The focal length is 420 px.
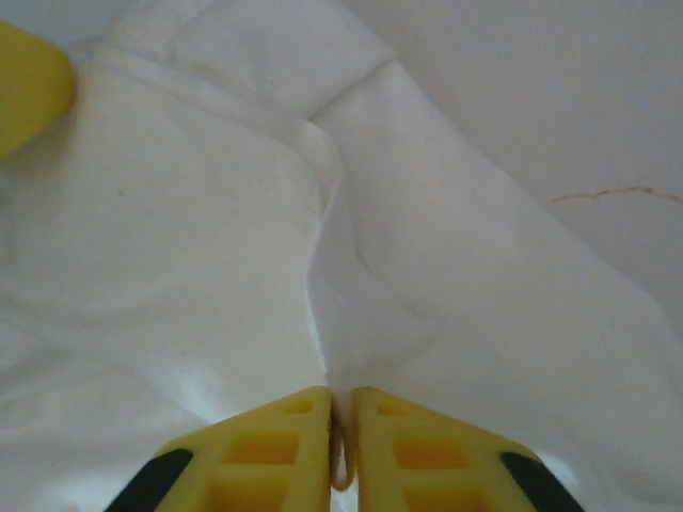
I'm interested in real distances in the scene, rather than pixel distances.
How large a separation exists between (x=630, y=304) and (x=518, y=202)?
44 millimetres

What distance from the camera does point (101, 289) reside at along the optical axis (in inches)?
6.42

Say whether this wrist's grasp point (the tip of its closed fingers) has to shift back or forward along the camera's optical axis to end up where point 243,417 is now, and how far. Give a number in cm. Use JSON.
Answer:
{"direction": "back", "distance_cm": 1.9}

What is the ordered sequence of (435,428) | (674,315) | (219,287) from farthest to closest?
1. (219,287)
2. (674,315)
3. (435,428)

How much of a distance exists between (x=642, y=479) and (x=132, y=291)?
17.8cm

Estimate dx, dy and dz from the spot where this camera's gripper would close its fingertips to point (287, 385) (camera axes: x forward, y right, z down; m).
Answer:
(0.050, -0.019, 0.011)

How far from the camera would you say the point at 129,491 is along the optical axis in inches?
2.15

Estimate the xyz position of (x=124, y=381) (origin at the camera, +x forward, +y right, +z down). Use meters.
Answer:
(0.159, -0.082, 0.048)

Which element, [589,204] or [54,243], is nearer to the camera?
[589,204]

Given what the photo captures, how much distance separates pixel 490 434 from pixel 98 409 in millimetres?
152

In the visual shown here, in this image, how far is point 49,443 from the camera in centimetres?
16.3

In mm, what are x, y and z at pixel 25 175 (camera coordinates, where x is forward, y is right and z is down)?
(175, -132, -34)

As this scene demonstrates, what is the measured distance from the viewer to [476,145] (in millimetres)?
139

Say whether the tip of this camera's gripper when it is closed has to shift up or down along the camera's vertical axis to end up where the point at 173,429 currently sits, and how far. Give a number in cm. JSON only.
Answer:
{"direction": "down", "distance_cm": 3.0}

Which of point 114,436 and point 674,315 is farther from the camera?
point 114,436

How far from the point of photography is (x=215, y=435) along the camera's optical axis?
0.068 meters

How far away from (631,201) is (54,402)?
0.717 feet

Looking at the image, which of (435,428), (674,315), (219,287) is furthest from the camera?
(219,287)

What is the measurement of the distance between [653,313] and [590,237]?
2.8 centimetres

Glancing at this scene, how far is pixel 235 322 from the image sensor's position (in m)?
0.152

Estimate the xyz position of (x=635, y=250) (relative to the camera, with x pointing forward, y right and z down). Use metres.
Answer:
(0.125, 0.089, -0.002)

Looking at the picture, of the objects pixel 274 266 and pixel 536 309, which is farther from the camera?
pixel 274 266

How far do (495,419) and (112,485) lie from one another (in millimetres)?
140

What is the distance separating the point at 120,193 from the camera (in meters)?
0.164

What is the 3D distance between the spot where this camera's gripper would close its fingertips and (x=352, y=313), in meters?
0.046

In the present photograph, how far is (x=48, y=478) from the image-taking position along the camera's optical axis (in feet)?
0.527

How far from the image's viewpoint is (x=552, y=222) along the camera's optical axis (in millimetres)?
131
